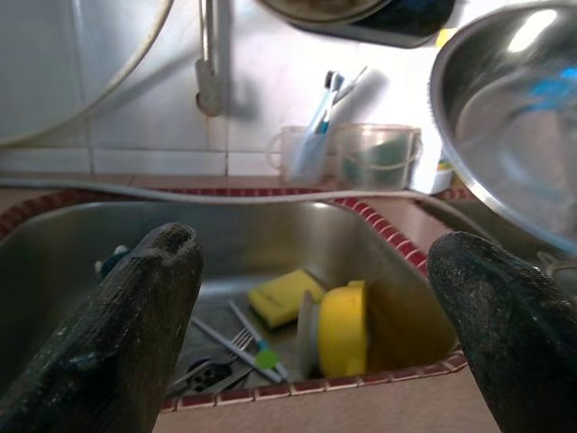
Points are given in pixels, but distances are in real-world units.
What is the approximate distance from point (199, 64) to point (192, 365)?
35.5 cm

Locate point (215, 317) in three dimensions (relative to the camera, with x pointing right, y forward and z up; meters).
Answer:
(-0.102, 0.495, -0.141)

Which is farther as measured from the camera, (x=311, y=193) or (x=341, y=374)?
(x=311, y=193)

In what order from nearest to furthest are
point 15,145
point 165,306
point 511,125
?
1. point 165,306
2. point 511,125
3. point 15,145

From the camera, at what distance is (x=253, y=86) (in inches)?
20.93

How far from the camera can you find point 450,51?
0.590 feet

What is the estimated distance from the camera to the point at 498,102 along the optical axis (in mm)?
194

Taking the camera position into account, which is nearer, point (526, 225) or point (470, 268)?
point (470, 268)

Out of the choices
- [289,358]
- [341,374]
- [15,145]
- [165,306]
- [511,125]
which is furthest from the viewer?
[15,145]

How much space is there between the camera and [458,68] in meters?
0.185

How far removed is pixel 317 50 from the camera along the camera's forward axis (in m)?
0.535

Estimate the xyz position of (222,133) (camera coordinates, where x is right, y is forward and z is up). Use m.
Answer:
(-0.103, 0.547, 0.121)

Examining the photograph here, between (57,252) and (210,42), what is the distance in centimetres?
32.0

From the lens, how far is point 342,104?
573 mm

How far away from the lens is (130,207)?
46.5cm

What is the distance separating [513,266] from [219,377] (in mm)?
391

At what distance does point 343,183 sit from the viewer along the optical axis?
517 mm

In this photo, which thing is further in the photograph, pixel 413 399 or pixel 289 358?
pixel 289 358

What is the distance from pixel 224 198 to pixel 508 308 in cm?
43.5

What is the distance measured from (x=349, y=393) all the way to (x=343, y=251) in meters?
0.317

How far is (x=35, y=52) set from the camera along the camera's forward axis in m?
0.455

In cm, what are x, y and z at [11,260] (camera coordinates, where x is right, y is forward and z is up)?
(-27.6, 35.7, -4.5)

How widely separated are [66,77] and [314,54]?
33.8 centimetres
